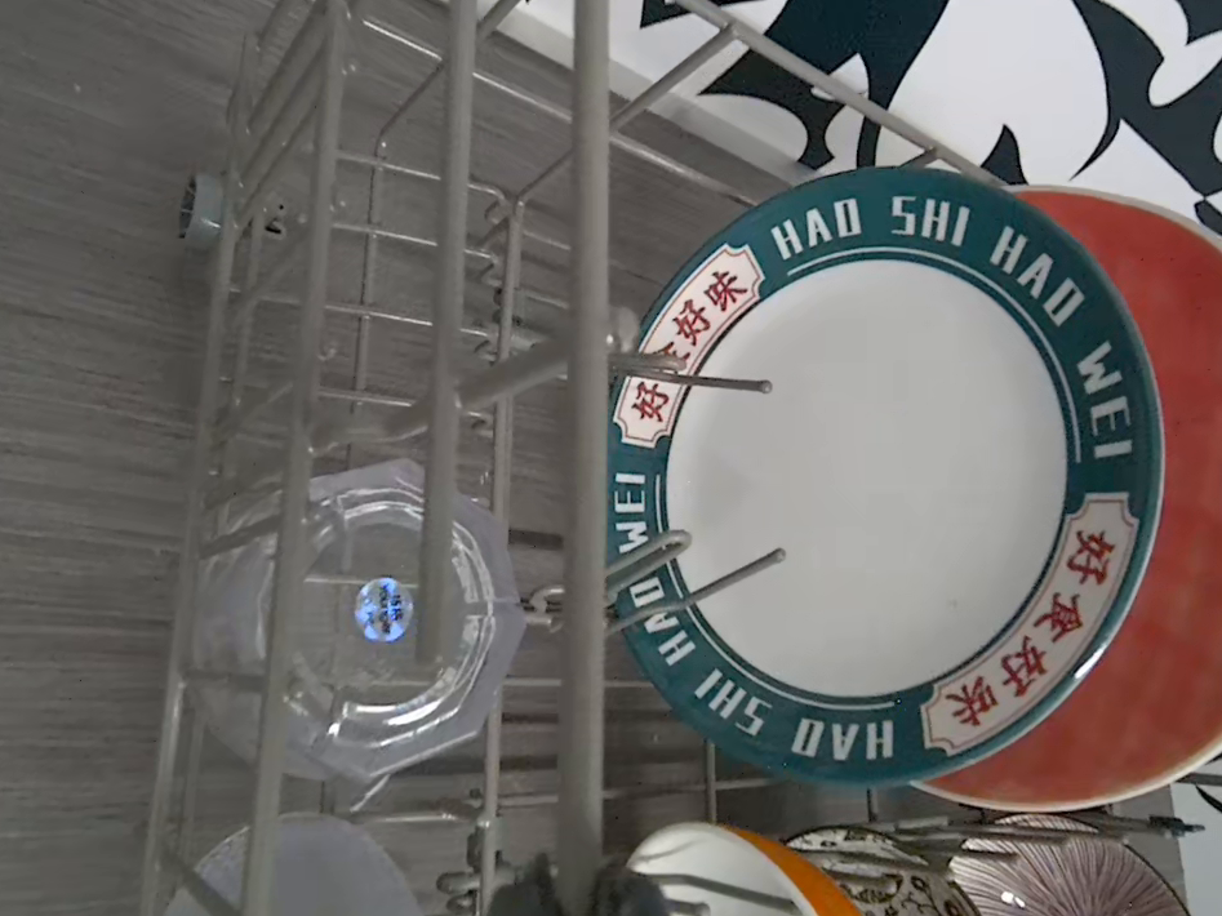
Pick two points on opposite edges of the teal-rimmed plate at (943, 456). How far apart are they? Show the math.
True size ≈ 19.3 cm
Opposite edges: (885, 169), (885, 783)
Size in the image = 783 − 169 = 614 px
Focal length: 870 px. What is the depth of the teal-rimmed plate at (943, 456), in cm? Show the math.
Depth = focal length × true size ÷ size in the image = 870 × 19.3 ÷ 614 = 27.3 cm
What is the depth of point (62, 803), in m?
0.264
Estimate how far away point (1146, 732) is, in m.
0.275
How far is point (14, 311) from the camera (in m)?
0.281
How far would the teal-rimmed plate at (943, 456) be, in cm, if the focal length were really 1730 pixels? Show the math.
Depth = focal length × true size ÷ size in the image = 1730 × 19.3 ÷ 614 = 54.4 cm
